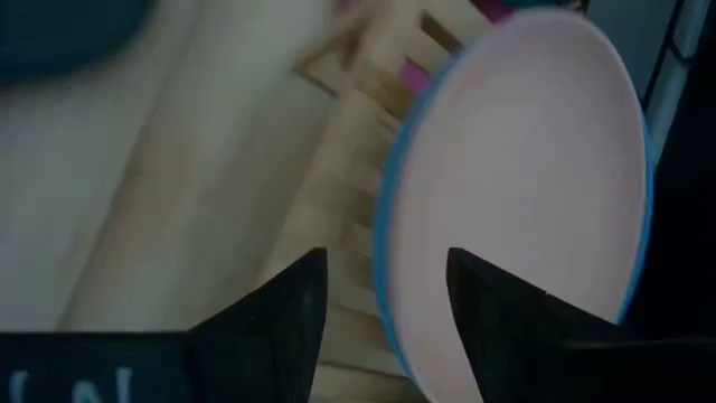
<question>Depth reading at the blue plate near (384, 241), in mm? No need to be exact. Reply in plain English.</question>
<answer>I'd estimate 135 millimeters.</answer>
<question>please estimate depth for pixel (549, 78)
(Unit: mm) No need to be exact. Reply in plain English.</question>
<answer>Roughly 174 millimeters.</answer>
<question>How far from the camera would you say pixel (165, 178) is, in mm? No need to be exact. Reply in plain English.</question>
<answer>It's about 277 millimeters away.</answer>
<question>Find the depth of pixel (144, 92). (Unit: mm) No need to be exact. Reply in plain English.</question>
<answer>About 264 millimeters from the camera.</answer>
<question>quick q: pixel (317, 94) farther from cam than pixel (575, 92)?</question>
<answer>yes</answer>
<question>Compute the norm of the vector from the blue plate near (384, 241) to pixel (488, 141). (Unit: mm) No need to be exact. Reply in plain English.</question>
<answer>About 78 millimeters.</answer>
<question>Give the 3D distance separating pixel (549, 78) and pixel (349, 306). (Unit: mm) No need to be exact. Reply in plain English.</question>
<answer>Looks like 146 millimeters.</answer>
